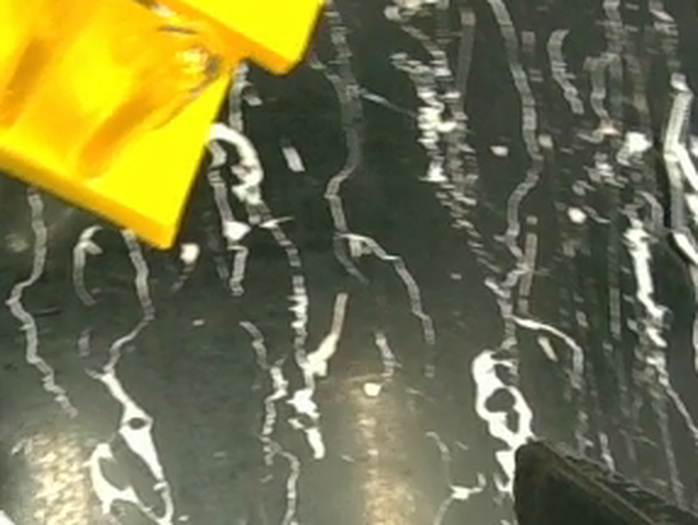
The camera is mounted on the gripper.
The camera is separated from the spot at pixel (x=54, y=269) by 12.8 inches.
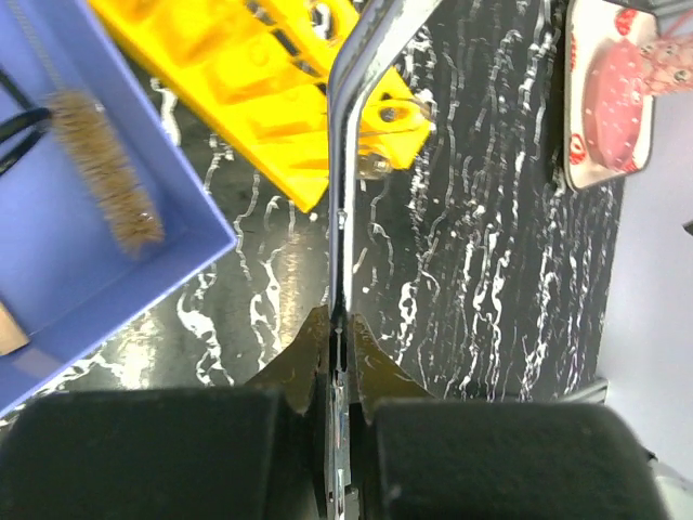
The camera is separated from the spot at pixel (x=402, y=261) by 16.6 inches.
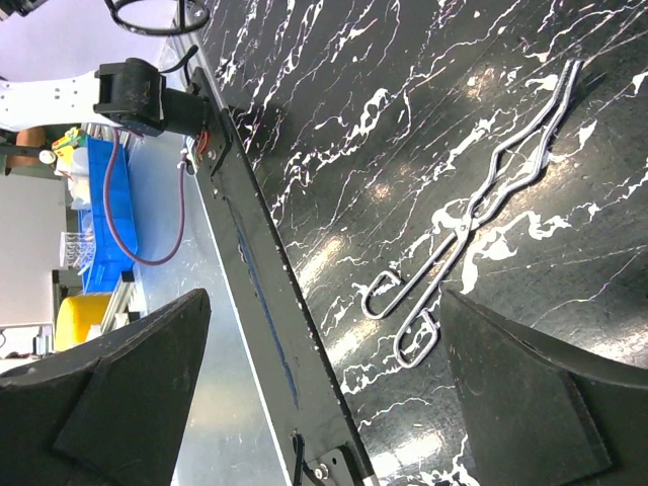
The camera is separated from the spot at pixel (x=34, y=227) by 93.0 inches.
